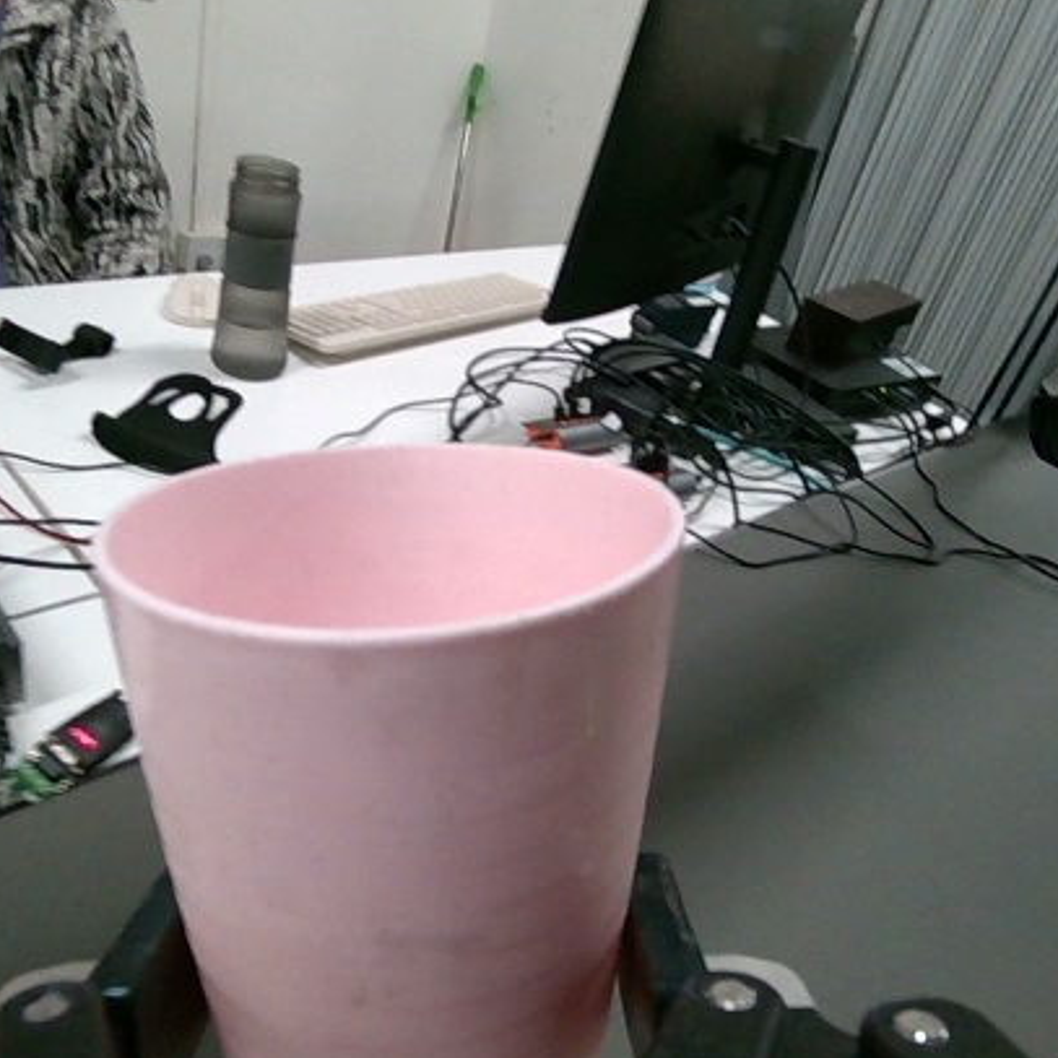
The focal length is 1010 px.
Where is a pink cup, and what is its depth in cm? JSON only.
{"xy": [391, 651], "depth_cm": 9.0}
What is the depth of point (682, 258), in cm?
107.9
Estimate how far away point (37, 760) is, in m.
0.585
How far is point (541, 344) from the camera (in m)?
1.297
